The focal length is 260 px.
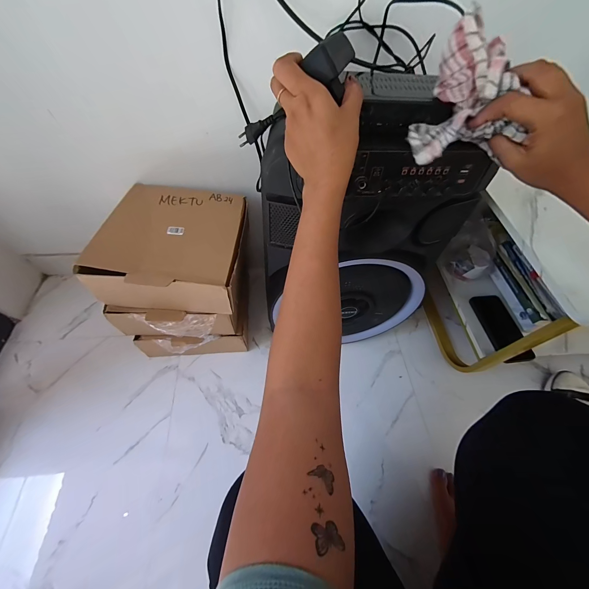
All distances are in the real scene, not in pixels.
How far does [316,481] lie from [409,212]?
367mm

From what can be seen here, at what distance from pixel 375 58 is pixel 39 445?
101.0 cm

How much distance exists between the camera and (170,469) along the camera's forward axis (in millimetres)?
551

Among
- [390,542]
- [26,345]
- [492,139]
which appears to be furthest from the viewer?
[26,345]

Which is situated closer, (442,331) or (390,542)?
(390,542)

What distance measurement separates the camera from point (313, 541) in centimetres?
17.3

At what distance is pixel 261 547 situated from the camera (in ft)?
0.56

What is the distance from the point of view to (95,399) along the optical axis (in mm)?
669

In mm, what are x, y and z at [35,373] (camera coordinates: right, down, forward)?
(-643, 197, 657)

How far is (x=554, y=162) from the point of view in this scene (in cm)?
27.3

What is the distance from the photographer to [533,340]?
0.51m

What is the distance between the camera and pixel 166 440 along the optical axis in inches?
23.01

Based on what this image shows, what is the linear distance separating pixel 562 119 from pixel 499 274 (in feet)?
1.71

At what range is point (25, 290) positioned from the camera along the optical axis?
0.74 m

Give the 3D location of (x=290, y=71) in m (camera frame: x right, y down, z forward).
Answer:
(-0.004, -0.220, 0.261)

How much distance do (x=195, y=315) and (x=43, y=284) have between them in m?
0.61

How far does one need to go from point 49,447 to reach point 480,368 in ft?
3.23

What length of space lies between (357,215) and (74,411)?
2.551 feet

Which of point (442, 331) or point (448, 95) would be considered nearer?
point (448, 95)

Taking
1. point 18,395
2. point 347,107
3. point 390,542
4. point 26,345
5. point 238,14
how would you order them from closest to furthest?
point 347,107
point 238,14
point 390,542
point 18,395
point 26,345

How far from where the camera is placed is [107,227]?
51.3 centimetres

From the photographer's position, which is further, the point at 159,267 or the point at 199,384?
the point at 199,384

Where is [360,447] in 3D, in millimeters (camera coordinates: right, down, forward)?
(149, 346, 597)
